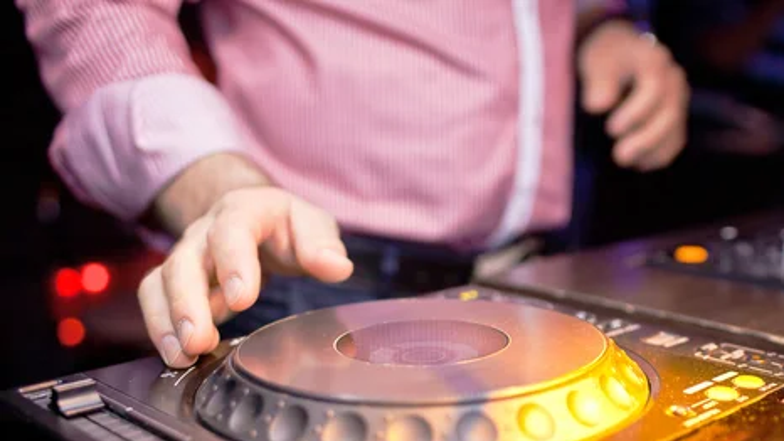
Input: what depth is the turntable platter at 423,384 at
a. 252.8 cm b. 130.6 cm c. 67.5 cm
Output: c. 67.5 cm
